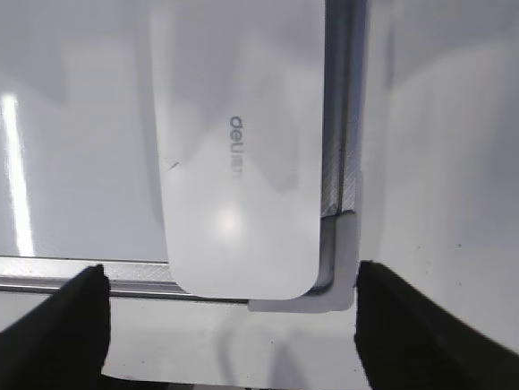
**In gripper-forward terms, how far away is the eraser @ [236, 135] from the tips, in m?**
Counting only the direction the gripper points, the eraser @ [236, 135] is ahead of the jaw tips by 0.057 m.

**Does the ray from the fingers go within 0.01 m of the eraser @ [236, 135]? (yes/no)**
no

